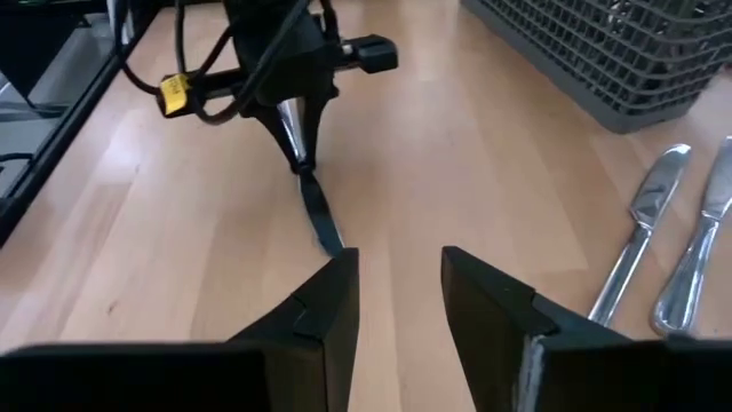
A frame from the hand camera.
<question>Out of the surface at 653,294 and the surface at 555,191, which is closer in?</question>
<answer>the surface at 653,294</answer>
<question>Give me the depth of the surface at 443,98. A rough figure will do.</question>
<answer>390 millimetres</answer>
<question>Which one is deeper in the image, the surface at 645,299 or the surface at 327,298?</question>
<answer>the surface at 645,299</answer>
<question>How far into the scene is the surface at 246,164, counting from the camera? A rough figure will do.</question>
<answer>351 millimetres</answer>
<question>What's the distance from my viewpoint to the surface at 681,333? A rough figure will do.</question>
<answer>225 millimetres</answer>
